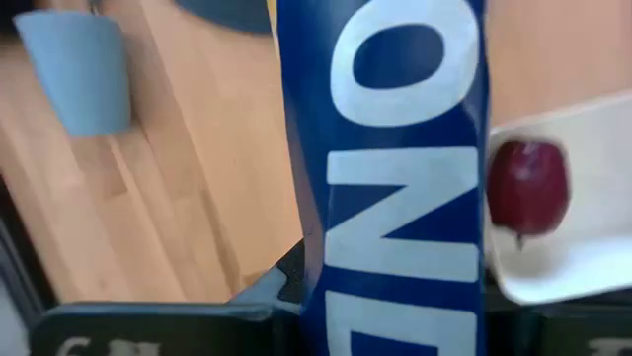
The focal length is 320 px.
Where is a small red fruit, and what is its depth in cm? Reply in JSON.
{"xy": [527, 178], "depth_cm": 25.0}
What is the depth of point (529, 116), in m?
0.30
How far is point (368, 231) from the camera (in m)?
0.05
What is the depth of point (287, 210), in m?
0.34
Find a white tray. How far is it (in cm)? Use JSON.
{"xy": [569, 265], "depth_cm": 25.4}
